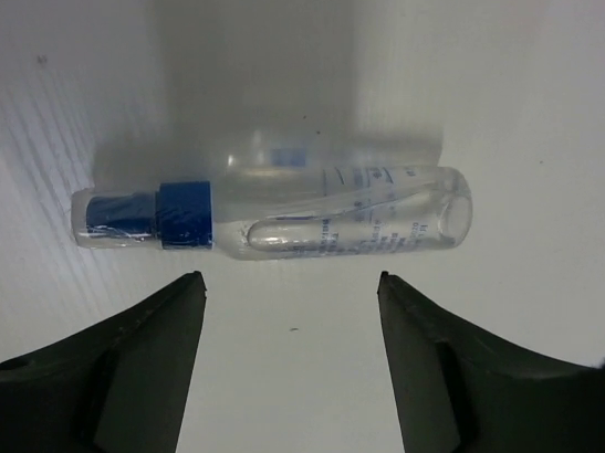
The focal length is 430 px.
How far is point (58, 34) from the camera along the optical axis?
12.3cm

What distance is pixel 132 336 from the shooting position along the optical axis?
9.1cm

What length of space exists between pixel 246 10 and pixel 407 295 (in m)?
0.096

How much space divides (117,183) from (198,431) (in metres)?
0.155

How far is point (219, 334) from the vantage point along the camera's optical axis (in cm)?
20.1

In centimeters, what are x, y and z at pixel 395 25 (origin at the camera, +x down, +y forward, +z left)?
(-6.6, 14.1, -3.1)

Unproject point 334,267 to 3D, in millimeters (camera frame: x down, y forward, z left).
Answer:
(19, 194, -14)

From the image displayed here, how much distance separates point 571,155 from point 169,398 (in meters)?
0.187

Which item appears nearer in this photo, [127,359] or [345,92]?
[127,359]

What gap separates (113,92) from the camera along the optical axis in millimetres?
134

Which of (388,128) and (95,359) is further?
(388,128)

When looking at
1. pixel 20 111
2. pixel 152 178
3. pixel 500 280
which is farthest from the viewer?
pixel 500 280

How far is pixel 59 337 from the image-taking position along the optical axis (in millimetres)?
182

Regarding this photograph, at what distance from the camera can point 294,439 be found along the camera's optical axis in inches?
10.39

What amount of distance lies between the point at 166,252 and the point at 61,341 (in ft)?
0.273

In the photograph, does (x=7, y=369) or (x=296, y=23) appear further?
(x=296, y=23)

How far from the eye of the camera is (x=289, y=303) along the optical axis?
7.87 inches

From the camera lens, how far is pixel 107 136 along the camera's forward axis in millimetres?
141

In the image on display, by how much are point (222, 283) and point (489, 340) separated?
0.401 ft

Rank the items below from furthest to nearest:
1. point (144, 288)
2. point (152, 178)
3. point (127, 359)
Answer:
point (144, 288)
point (152, 178)
point (127, 359)

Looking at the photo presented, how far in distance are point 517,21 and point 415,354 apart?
123 mm

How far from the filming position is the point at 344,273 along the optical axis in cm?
19.7

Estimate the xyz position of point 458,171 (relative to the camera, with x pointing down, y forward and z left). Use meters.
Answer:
(-0.023, 0.179, -0.065)
